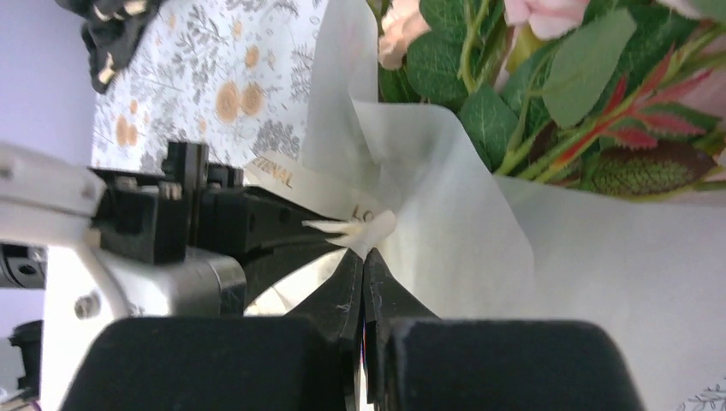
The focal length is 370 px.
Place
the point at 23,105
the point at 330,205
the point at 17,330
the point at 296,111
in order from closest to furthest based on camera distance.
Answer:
the point at 330,205
the point at 296,111
the point at 17,330
the point at 23,105

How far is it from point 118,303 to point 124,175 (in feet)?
0.333

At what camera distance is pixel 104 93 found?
0.571m

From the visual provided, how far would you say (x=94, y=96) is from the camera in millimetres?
628

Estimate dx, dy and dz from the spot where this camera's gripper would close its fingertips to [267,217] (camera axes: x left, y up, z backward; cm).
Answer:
(4.2, 1.5, -1.2)

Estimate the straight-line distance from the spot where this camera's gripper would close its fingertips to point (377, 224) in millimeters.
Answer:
73

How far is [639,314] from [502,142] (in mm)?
108

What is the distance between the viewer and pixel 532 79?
13.4cm

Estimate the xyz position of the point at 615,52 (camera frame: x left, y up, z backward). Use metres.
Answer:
(-0.068, 0.043, -0.100)

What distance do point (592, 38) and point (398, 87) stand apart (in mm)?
98

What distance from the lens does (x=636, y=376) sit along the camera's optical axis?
0.173m

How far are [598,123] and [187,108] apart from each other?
0.416 m

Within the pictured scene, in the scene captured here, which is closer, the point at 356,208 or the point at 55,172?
the point at 55,172

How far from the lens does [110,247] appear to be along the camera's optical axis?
8.4 cm

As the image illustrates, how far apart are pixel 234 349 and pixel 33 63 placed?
761 mm

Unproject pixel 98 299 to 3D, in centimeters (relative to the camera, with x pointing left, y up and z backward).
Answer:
(5.9, -2.0, -8.1)

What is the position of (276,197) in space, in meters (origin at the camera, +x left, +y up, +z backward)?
(0.045, 0.006, -0.184)

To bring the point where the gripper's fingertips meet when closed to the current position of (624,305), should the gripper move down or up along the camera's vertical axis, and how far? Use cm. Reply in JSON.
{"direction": "down", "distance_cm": 2.6}

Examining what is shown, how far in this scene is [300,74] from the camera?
30.1 centimetres

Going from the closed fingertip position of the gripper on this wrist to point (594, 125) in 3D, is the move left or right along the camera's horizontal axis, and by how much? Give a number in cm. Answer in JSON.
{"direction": "right", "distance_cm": 7.3}

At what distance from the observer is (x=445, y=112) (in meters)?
0.168

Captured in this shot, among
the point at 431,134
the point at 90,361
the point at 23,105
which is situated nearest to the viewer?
the point at 90,361

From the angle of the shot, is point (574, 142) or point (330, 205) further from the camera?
point (330, 205)

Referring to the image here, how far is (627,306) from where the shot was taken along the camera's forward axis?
16.9 cm

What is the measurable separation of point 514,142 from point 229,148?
11.84 inches

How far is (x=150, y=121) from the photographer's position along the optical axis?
477 millimetres
